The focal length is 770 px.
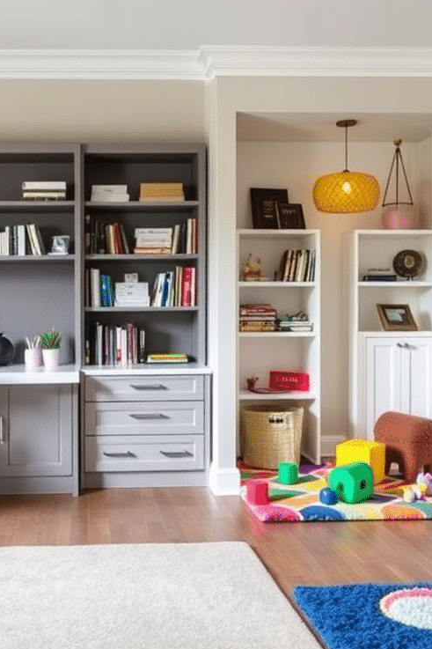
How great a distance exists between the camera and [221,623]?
258cm

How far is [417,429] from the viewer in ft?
15.8

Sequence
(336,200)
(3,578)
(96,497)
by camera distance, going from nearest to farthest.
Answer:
(3,578) → (96,497) → (336,200)

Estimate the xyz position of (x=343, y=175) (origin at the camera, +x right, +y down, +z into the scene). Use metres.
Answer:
(0.82, -0.96, 5.22)

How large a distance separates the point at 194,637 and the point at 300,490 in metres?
2.18

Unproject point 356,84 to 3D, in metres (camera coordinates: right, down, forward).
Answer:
(0.84, -1.45, 4.90)

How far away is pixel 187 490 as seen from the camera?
4630mm

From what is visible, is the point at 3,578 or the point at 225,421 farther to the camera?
the point at 225,421

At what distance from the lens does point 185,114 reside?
16.6 feet

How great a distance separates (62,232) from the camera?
496 cm

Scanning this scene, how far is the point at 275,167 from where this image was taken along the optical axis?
5.78 metres

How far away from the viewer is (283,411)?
518cm

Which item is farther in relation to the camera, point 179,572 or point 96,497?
point 96,497

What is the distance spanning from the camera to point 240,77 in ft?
15.7

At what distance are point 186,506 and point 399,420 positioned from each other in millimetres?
1557

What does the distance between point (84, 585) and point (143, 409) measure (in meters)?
1.76

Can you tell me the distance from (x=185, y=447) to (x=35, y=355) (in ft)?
3.50

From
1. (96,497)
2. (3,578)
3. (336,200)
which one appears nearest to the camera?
(3,578)

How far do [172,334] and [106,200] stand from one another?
976 millimetres

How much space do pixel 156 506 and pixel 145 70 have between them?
106 inches

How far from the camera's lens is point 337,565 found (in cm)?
327

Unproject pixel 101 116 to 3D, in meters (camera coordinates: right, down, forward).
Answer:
(-0.73, -1.32, 4.96)

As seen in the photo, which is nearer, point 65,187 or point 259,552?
point 259,552
